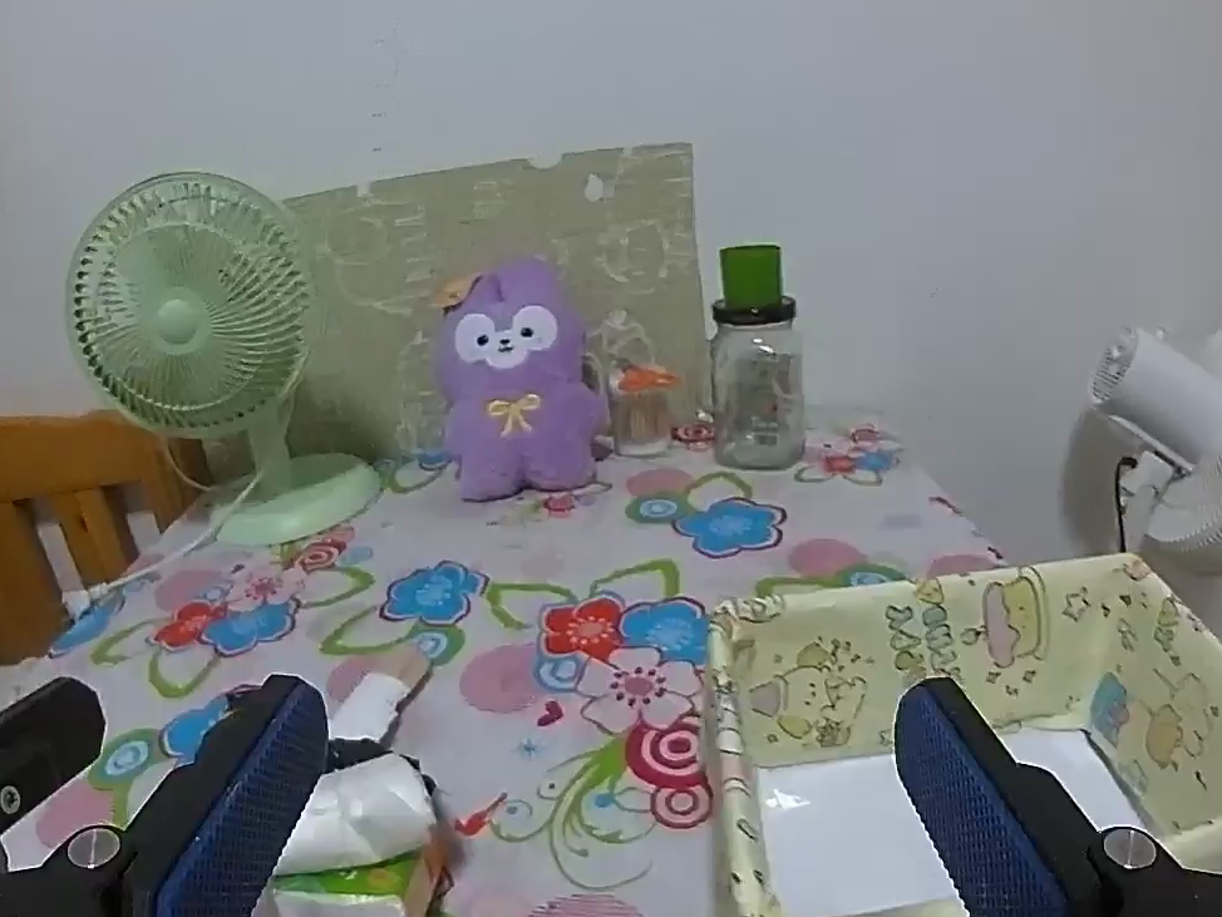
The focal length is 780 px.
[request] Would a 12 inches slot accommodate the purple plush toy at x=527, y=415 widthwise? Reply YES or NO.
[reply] YES
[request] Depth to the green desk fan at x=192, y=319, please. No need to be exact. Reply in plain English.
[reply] Close to 20 inches.
